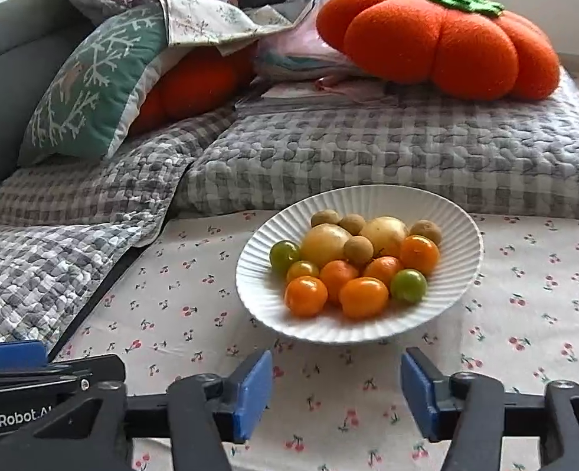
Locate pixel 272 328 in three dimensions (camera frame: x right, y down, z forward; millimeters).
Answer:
(-13, 67, 315)

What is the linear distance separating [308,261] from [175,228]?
9.44 inches

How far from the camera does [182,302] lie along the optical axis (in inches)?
17.14

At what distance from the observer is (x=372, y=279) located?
0.331m

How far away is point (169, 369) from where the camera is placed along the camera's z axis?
1.200 feet

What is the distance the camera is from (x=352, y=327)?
318 mm

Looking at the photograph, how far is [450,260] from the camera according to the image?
35.1cm

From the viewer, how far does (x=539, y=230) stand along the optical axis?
0.388 meters

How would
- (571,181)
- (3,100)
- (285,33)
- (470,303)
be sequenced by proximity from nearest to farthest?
(470,303) → (571,181) → (285,33) → (3,100)

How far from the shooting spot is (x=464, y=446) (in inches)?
2.49

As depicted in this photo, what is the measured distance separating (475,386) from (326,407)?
0.760 feet

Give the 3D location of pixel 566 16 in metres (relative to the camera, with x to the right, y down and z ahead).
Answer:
(1.353, -1.134, 1.691)

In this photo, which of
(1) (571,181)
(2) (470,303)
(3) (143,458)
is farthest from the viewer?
(1) (571,181)

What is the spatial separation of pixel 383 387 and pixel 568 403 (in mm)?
242

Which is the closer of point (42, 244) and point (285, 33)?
point (42, 244)

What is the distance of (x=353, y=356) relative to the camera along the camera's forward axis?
331 millimetres

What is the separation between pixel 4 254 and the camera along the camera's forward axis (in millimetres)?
493

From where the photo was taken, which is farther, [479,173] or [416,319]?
[479,173]

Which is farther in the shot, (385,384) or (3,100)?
(3,100)

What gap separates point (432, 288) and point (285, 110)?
0.376 metres

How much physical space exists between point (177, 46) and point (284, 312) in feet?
1.691

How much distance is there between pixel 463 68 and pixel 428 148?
0.123m

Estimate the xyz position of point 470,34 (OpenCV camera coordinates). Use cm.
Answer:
(21.5, -25.0, 46.7)
